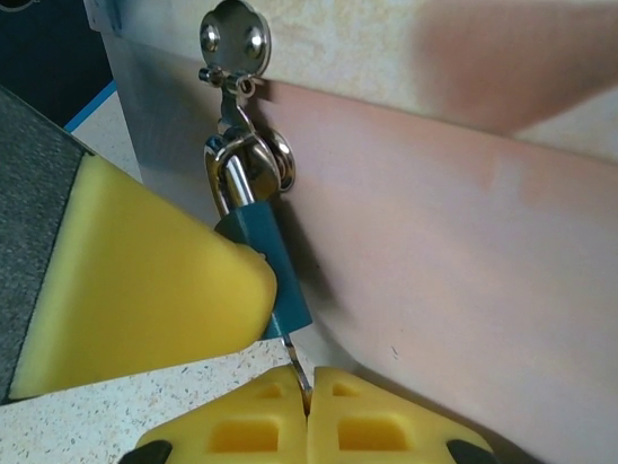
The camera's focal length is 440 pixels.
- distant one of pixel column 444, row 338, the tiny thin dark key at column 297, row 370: tiny thin dark key at column 297, row 370
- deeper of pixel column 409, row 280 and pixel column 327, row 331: pixel column 327, row 331
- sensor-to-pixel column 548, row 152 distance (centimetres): 4.5
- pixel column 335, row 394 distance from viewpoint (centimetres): 8.1
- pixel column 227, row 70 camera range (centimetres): 8.0
